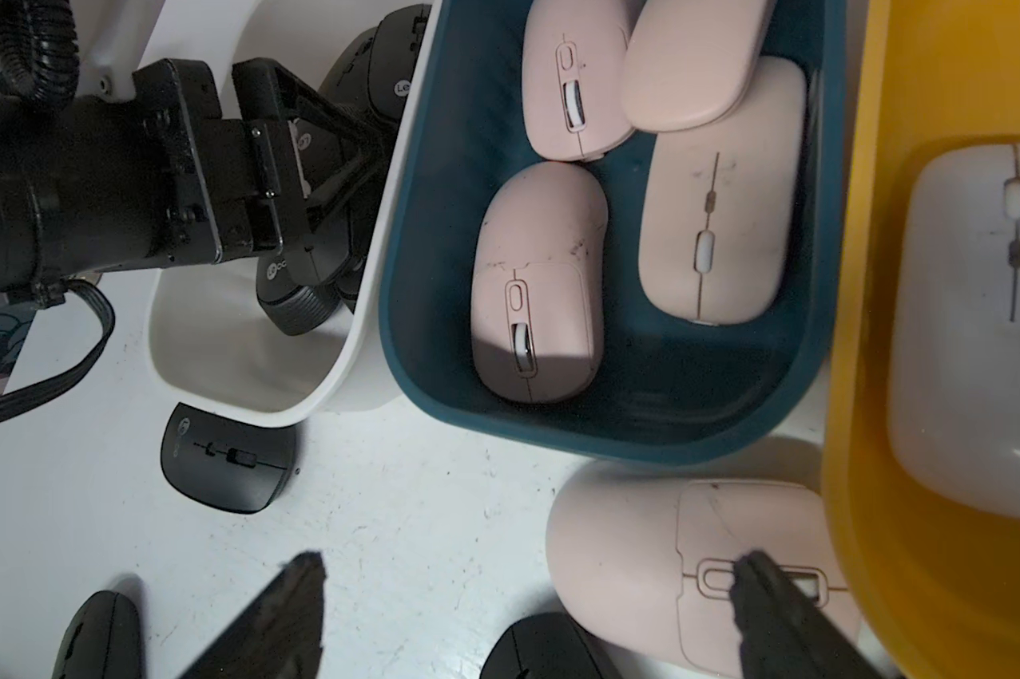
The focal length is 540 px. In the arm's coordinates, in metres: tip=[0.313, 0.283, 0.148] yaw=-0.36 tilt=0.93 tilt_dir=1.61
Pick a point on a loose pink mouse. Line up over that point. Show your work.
Loose pink mouse: pixel (648, 562)
Where the gripper would land: (668, 541)
Gap right in the picture: about -0.006 m
Gap up in the picture: about -0.006 m
Picture right, in the arm's axes = (cos(yaw), sin(yaw)) = (cos(-0.36), sin(-0.36)) = (0.936, -0.352)
Picture up, in the arm's axes = (-sin(yaw), cos(yaw)) = (0.352, 0.936)
Move = gap right * picture right + gap up * picture up = -0.006 * (0.936, -0.352) + (-0.006) * (0.352, 0.936) = (-0.008, -0.004) m
Target = tip + move = (0.313, 0.283) + (-0.008, -0.004) = (0.305, 0.279) m
Distance to move = sqrt((-0.008)^2 + (-0.004)^2) = 0.009 m
Already lined up (within 0.02 m)? 0.009 < 0.02, so yes
